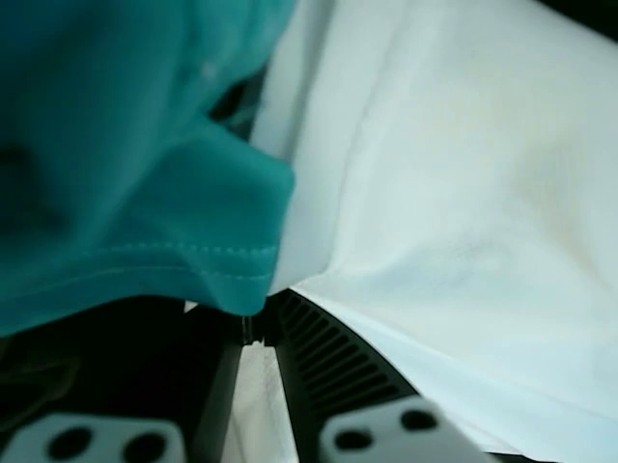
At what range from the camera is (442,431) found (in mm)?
73

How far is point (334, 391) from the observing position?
0.289 ft

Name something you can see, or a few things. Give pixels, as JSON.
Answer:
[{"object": "teal shirt", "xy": [117, 145]}]

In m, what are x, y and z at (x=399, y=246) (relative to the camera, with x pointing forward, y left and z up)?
(0.156, -0.032, -0.005)

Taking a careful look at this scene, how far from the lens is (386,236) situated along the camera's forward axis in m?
0.154

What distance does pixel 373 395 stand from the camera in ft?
0.283

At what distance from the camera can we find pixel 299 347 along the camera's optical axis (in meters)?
0.102

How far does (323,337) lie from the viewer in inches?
4.12

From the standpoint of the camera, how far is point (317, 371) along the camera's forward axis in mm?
93

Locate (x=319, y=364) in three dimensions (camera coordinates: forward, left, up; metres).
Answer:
(0.096, -0.002, -0.029)

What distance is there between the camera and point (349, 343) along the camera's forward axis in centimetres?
10.1
